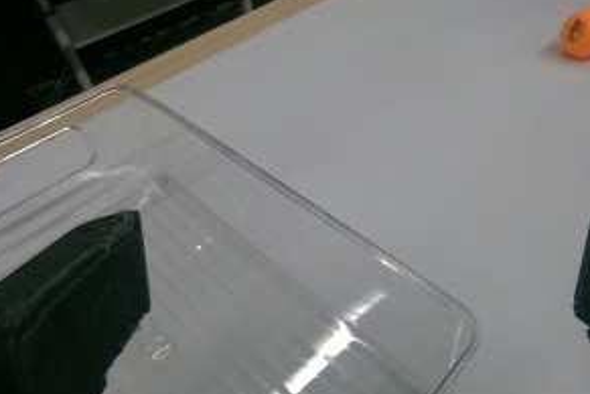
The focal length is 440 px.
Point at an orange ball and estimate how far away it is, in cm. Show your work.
Location: (586, 29)
Endpoints: (585, 9), (585, 57)
Apparent span = 57 - 9 = 48 px
True span ~ 4.0 cm
Depth = focal length * true span / apparent span = 440 * 4.0 / 48 = 36.7 cm
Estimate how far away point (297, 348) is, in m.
0.222
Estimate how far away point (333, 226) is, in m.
0.181
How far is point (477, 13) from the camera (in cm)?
48.5
